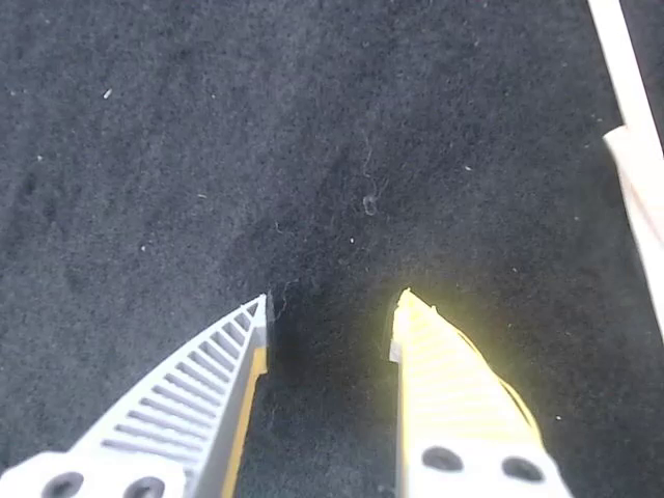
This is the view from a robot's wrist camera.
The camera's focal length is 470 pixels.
Input: Along the viewing direction, how far away is the point at (198, 151)?
Output: 5.6 in.
Input: Compute the depth of the point at (37, 185) in camera coordinates.
Output: 5.8 in.
Input: Let me know the depth of the point at (292, 128).
Output: 5.5 in.
